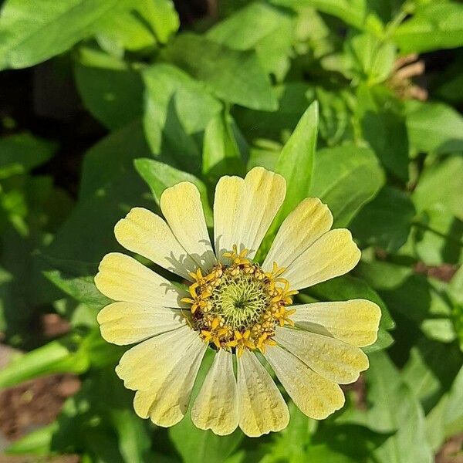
the green flower center near x=240, y=300 measured width - 1.2 cm.
the green flower center near x=240, y=300/the broad green leaf near x=103, y=197 closer to camera - The green flower center.
range the broad green leaf near x=103, y=197 to the pale yellow flower near x=234, y=309 - 8.0 cm.
the flower petal near x=248, y=209 width - 1.3 cm.
the pale yellow flower near x=234, y=309 grip opening - 5.8 cm.
the flower petal near x=248, y=209 tip-to-tip length - 2.0 cm.
the pale yellow flower near x=234, y=309 camera depth - 21.1 cm.
